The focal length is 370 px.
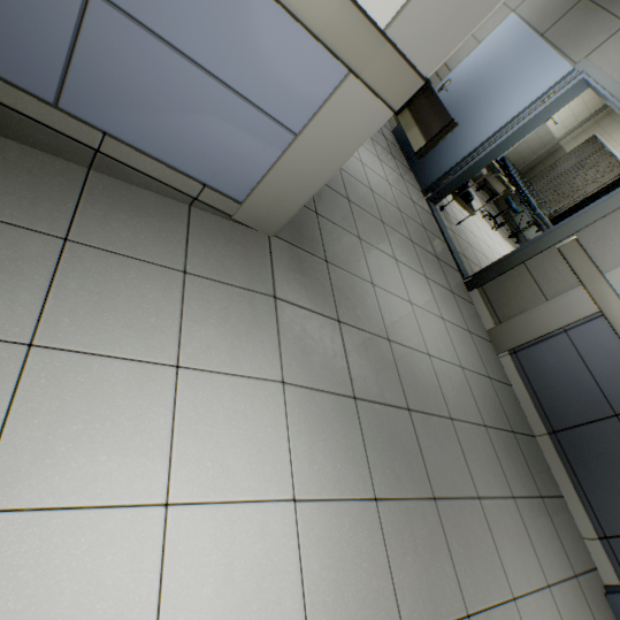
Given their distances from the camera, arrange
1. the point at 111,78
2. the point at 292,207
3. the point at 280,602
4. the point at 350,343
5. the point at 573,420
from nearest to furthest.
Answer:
the point at 280,602 < the point at 111,78 < the point at 292,207 < the point at 350,343 < the point at 573,420

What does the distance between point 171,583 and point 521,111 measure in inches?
220

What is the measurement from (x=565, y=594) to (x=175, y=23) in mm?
3812

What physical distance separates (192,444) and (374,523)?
0.93m

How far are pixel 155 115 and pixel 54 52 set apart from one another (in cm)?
40

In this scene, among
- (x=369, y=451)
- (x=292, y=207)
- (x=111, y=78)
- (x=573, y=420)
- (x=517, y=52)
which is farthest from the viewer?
(x=517, y=52)

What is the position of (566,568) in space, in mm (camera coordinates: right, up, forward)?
(1782, -1803, 2679)

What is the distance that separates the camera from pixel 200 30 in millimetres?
1374

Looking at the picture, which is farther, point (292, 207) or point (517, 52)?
point (517, 52)

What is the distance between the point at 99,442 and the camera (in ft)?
3.90

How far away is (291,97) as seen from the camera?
1631mm

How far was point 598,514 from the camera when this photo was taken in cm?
310

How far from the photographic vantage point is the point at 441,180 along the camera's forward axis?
524 centimetres

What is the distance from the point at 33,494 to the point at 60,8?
1620 millimetres

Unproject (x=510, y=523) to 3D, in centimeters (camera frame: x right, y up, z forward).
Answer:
(130, -139, 248)

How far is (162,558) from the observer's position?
113cm

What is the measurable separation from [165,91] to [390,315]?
6.68ft

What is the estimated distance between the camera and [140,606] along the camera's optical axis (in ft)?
3.42

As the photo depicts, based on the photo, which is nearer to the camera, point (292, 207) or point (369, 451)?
point (369, 451)

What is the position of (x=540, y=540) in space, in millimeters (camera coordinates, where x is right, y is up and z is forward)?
(1577, -1582, 2633)

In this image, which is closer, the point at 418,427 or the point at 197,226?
the point at 197,226

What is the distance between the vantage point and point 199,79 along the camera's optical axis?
1.51 meters

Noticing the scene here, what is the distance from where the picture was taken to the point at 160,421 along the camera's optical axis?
1333 millimetres
